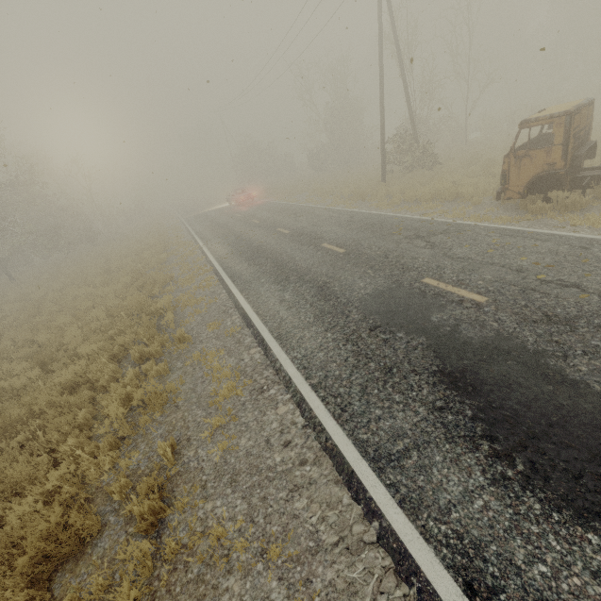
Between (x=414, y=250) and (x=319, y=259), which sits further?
(x=319, y=259)

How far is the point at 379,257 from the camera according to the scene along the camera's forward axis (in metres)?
8.61

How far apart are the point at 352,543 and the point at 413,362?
2.55 m

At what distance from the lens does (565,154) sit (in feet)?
27.0

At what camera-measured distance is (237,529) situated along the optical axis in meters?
3.48

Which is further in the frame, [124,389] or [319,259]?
[319,259]

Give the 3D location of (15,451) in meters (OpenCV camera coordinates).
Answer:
(-5.51, 2.92, 5.85)

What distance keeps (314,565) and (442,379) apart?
2709 mm

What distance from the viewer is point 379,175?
20.9m

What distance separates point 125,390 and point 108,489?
2.15 m

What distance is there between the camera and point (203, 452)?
15.1 ft

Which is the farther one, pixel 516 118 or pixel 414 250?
pixel 516 118

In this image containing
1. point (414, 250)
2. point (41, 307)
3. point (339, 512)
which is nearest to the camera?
point (339, 512)

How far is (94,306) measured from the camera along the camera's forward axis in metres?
11.8

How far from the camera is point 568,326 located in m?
4.42

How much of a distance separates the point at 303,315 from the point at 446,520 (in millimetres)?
4673

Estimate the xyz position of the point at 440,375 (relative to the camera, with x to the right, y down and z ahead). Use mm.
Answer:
(2005, 1080, 4322)

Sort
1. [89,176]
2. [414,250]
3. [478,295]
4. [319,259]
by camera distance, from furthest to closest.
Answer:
[89,176] > [319,259] > [414,250] > [478,295]

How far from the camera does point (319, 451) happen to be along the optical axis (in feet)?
13.2

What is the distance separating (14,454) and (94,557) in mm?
3589

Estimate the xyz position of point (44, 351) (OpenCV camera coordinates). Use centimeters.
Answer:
(-818, 163, 968)

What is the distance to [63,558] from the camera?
151 inches

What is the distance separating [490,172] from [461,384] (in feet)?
45.2
